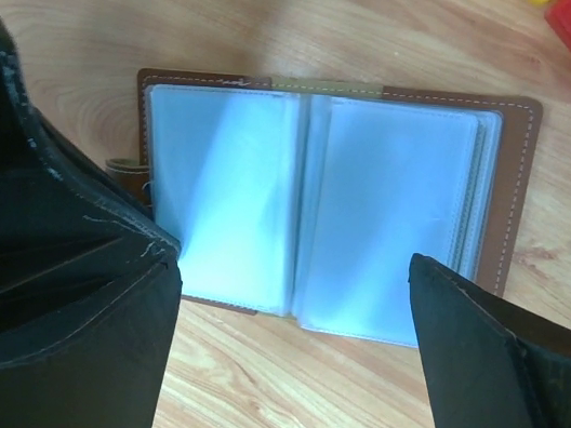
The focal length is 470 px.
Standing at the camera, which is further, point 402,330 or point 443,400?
point 402,330

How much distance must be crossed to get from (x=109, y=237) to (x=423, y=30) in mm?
138

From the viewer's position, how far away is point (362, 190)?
178 millimetres

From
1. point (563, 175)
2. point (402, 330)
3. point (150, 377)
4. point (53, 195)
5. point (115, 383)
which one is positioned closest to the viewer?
point (115, 383)

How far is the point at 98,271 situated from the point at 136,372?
0.074 meters

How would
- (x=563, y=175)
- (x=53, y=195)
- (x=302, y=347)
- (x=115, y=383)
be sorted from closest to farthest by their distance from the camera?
(x=115, y=383)
(x=53, y=195)
(x=563, y=175)
(x=302, y=347)

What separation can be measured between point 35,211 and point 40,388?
9.0cm

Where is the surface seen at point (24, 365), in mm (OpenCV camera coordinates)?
(-37, 22, 66)

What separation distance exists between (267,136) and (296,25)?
45 millimetres

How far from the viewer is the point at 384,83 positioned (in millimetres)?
178

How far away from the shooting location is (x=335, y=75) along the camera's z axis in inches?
7.14

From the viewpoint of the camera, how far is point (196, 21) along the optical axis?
19.0cm

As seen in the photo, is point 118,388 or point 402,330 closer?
point 118,388

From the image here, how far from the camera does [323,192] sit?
181 millimetres

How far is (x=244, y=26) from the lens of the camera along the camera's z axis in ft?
0.609

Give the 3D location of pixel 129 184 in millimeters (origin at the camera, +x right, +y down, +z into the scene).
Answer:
(-67, -13, 199)

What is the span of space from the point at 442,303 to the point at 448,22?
0.108m

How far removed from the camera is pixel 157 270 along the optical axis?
129mm

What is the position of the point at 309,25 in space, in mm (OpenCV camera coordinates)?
(10, -73, 179)

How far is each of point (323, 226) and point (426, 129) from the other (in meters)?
0.054

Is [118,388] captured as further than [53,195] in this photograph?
No

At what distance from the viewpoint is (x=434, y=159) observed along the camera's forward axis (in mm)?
170

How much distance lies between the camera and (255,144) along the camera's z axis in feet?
0.602
